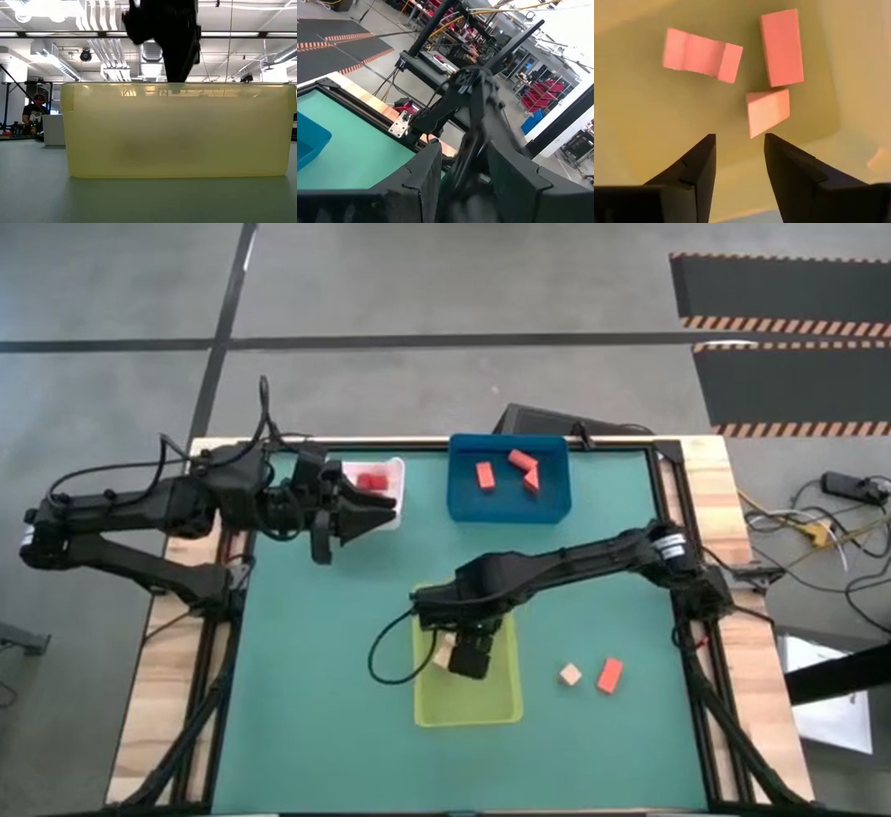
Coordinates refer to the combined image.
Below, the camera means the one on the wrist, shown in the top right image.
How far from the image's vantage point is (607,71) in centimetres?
18.9

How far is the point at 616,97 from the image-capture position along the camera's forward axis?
0.20 m

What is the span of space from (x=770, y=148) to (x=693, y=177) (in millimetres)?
46

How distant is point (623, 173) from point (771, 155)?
0.20m

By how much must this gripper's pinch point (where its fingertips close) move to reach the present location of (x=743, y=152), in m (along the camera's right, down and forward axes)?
(0.000, 0.027, 0.112)

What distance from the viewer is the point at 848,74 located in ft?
0.67

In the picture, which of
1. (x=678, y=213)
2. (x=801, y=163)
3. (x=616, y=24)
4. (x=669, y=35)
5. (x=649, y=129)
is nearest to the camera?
(x=678, y=213)

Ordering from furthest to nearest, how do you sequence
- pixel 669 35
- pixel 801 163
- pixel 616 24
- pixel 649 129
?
pixel 649 129 → pixel 616 24 → pixel 669 35 → pixel 801 163

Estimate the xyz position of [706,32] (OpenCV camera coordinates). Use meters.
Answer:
(-0.034, -0.074, 0.183)

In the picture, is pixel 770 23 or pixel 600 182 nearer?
pixel 770 23

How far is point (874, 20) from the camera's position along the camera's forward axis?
189mm

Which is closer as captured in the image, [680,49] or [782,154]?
[782,154]

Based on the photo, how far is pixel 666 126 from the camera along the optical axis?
0.21 m

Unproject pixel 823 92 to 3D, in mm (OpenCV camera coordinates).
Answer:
(79, -19, 205)

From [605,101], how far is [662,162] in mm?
89

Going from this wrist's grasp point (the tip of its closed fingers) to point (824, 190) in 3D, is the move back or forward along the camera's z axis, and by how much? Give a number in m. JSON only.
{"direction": "back", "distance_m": 0.052}

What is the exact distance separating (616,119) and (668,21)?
11.6cm

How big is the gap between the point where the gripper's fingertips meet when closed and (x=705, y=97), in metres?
0.10

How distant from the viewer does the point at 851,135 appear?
0.730ft

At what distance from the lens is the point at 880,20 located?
0.19m

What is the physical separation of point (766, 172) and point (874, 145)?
120mm

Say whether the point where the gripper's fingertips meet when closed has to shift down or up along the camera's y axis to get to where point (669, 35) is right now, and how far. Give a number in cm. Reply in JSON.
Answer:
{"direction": "up", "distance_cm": 7.6}

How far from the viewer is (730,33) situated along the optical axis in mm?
185

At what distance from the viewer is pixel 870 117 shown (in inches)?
8.58

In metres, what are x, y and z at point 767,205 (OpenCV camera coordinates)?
(0.029, 0.112, 0.244)

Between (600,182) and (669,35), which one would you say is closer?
(669,35)

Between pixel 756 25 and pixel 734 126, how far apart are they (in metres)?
0.10
